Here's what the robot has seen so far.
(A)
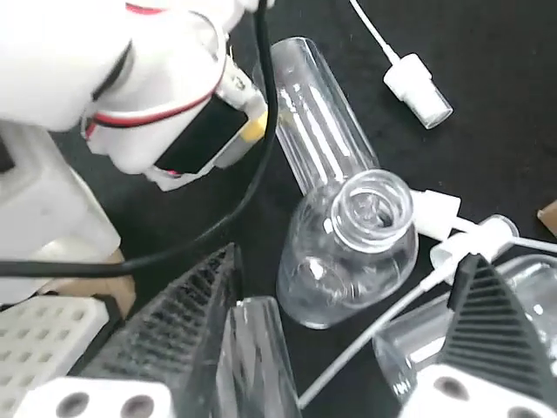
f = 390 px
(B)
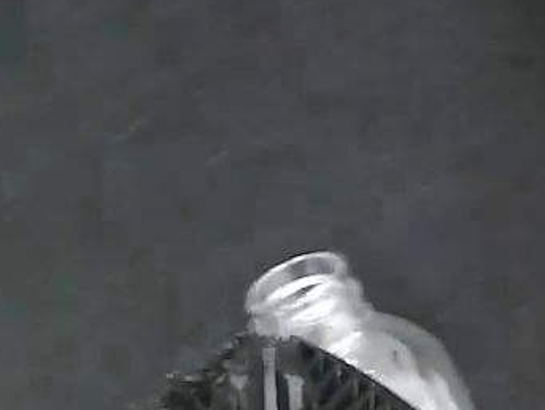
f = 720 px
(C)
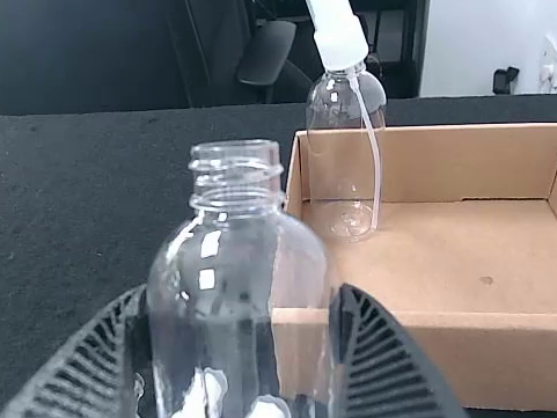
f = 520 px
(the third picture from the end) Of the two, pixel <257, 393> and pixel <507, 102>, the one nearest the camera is pixel <257, 393>.
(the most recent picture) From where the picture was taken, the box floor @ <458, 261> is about 11.9 in away.
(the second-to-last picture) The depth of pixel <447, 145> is 6.1 in.
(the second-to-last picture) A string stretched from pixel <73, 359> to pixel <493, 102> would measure 4.0 in.
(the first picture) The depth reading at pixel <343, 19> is 11.6 in.
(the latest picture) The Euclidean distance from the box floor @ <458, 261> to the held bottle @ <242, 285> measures 8.8 in.
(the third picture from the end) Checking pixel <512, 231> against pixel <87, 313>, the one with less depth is pixel <87, 313>.
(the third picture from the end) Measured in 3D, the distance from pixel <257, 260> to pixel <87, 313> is 3.4 in.
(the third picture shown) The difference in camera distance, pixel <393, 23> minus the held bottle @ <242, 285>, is 63.9 in.
